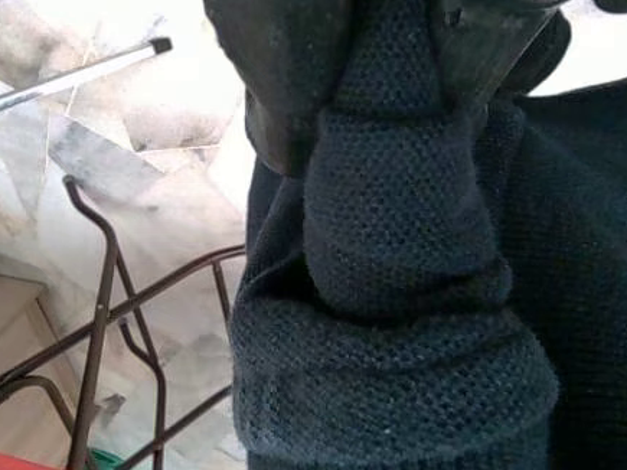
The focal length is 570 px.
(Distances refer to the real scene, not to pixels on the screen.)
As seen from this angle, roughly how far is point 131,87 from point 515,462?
3.491ft

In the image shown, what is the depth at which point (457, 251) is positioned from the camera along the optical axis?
63 mm

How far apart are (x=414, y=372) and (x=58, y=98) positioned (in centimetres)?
118.4

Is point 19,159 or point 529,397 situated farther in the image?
point 19,159

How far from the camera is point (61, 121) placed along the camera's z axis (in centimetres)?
113.0

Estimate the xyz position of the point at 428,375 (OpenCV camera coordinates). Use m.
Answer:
(0.012, 0.015, 0.061)

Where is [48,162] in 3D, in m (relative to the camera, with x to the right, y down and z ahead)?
(-0.566, -0.155, 1.214)

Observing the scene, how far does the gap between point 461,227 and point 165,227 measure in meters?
1.195

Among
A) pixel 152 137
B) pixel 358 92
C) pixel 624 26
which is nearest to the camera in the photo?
pixel 358 92

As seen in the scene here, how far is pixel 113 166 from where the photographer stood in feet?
3.792

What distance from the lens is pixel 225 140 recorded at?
3.389 ft

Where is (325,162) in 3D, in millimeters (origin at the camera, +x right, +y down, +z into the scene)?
(1, -8, 62)

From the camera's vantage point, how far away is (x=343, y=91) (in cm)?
6.0

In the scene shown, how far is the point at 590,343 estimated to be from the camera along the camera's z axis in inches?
3.38

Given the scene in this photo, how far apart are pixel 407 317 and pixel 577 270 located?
4.3cm

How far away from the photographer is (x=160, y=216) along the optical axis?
1.197m

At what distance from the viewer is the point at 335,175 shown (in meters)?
0.061

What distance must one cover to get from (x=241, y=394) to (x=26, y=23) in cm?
115.1

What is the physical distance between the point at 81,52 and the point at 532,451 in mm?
1110

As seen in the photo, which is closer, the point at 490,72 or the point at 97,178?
the point at 490,72

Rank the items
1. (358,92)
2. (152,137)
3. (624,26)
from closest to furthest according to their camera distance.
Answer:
(358,92) < (624,26) < (152,137)

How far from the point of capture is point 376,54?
0.057 m

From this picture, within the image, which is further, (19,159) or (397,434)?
(19,159)
